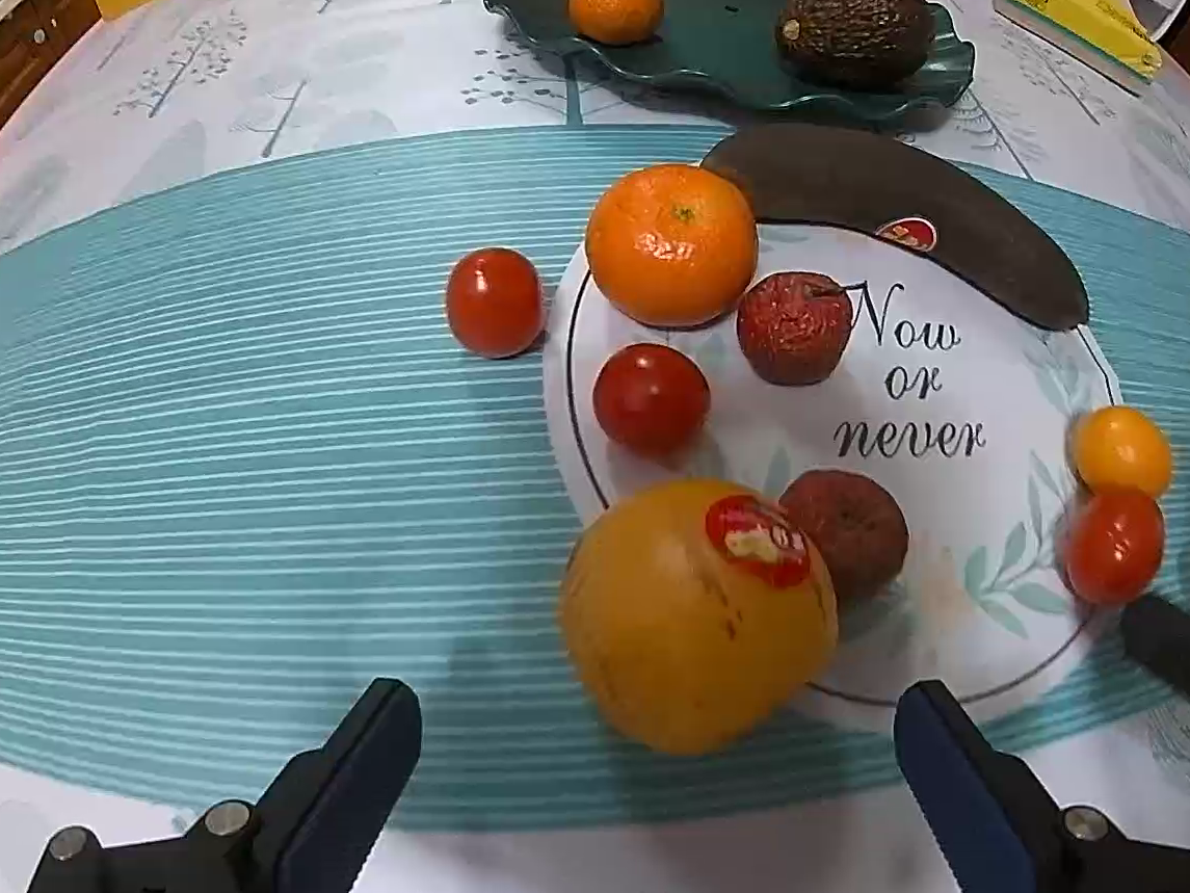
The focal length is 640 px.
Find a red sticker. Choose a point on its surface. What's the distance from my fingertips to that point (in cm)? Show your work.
Where the fingertips would meet: at (649, 681), depth ≈ 13.1 cm
Red sticker: at (748, 534), depth ≈ 10.4 cm
Ahead = object depth − fingertip depth = 10.4 − 13.1 = -2.7 cm
Right of the fingertips ≈ 1.6 cm
Down from the fingertips ≈ -3.1 cm
Total distance = √(ahead² + right² + down²) = √((-2.7)² + 1.6² + (-3.1)²) = 4.4 cm
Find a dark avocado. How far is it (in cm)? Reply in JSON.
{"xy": [858, 27], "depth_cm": 19.0}
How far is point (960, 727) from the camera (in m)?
0.090
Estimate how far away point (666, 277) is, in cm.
15.1
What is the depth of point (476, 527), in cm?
15.2
